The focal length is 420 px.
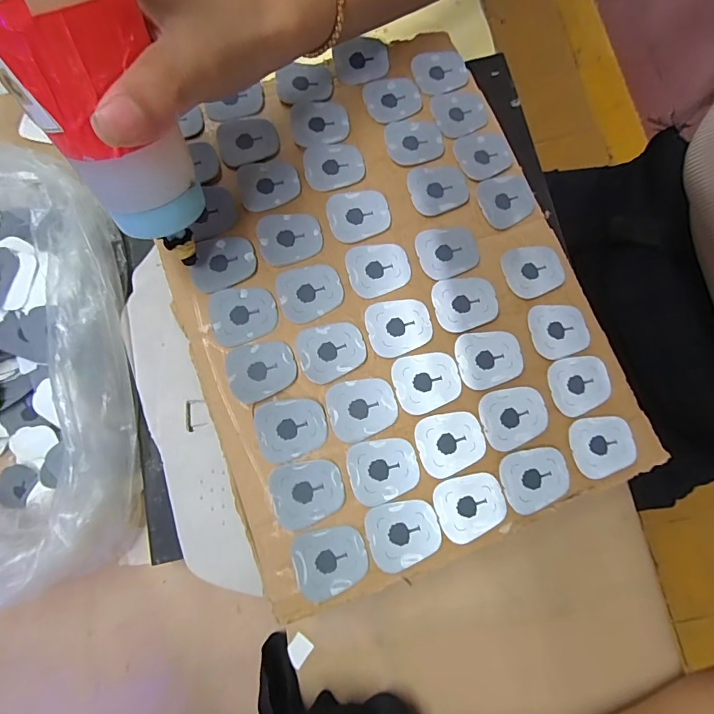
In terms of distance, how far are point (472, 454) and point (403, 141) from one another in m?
0.21

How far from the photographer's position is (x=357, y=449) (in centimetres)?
23.4

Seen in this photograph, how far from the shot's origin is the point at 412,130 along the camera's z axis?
0.28 m

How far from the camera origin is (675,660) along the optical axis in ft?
0.84

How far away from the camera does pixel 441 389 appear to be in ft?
0.81

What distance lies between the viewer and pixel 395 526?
228 millimetres

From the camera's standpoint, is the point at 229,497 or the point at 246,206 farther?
the point at 246,206

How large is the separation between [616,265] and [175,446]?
38.9 centimetres

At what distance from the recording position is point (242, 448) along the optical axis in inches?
9.31

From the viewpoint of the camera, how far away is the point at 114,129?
0.15 metres

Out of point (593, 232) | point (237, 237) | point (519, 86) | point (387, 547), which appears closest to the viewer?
point (387, 547)

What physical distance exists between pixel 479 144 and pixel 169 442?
0.28 m

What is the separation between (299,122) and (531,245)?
0.17 metres

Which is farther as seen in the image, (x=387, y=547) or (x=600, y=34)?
(x=600, y=34)

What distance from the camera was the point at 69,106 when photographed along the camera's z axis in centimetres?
15.1

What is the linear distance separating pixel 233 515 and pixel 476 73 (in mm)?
344

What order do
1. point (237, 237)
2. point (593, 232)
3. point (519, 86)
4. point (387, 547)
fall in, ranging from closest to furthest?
point (387, 547) < point (237, 237) < point (593, 232) < point (519, 86)

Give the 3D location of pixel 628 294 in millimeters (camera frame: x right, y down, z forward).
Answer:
(241, -55, 372)

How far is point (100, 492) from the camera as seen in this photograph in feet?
0.80

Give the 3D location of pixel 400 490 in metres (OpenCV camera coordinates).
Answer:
(0.024, 0.073, 0.231)

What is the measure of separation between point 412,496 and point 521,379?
94 millimetres

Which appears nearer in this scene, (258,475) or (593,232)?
(258,475)

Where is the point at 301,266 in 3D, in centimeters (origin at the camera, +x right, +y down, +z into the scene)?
(-3.4, -5.6, 25.8)
